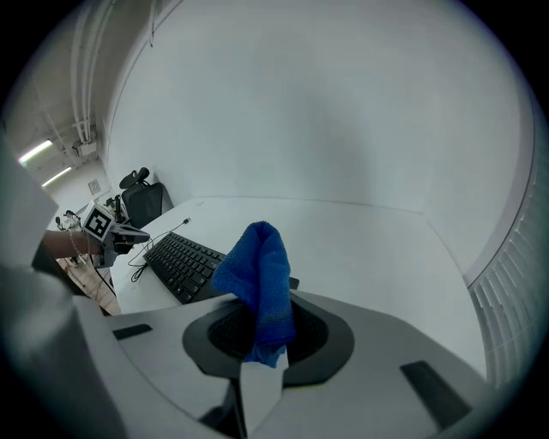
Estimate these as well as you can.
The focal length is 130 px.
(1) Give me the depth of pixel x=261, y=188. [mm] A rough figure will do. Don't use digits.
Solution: five hundred forty-three millimetres
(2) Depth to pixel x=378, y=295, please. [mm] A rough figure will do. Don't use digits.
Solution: one hundred sixty-four millimetres
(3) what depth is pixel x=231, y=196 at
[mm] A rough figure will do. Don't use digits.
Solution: six hundred forty-three millimetres
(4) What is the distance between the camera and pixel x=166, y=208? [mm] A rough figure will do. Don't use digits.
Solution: one thousand sixty-five millimetres
